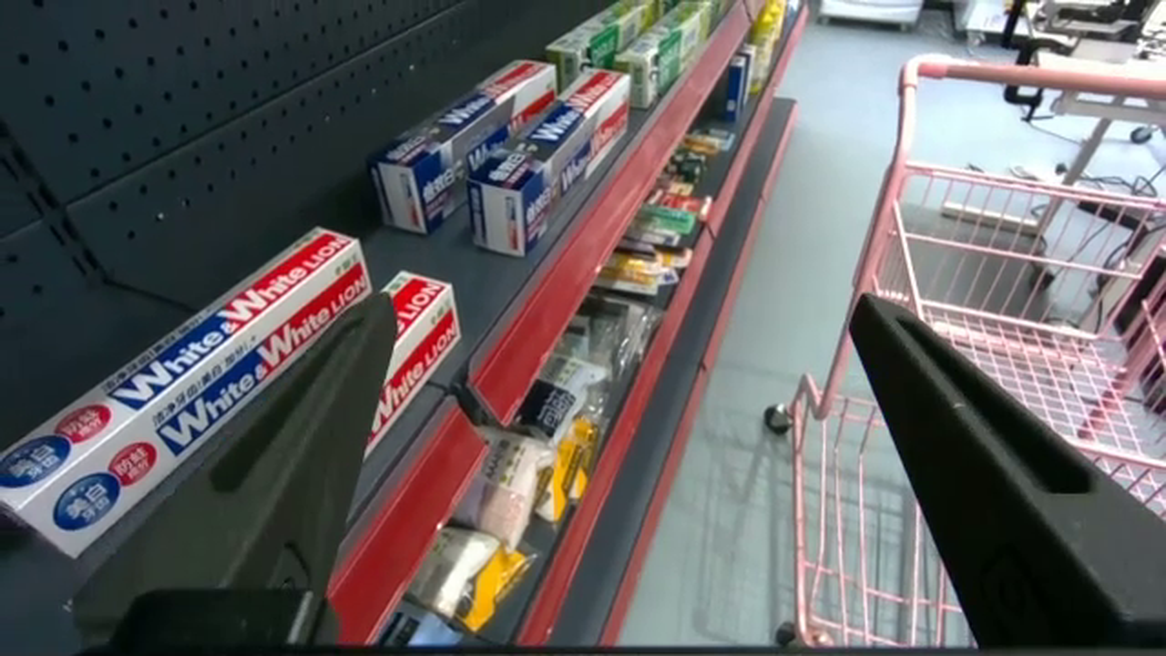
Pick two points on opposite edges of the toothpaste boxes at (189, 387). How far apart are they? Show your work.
Physical span ≈ 5.3 cm
Edge pixels: (154, 345), (220, 425)
Span in the image = sqrt((220 - 154)^2 + (425 - 345)^2) = 104 px
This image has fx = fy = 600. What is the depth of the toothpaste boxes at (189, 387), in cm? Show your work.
Distance = focal length * physical span / span in the image = 600 * 5.3 / 104 = 30.6 cm
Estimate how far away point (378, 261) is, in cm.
44.4
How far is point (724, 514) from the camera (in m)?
1.306
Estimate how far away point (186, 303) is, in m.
0.439
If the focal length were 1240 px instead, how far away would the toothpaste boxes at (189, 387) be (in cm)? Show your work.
Distance = focal length * physical span / span in the image = 1240 * 5.3 / 104 = 63.2 cm
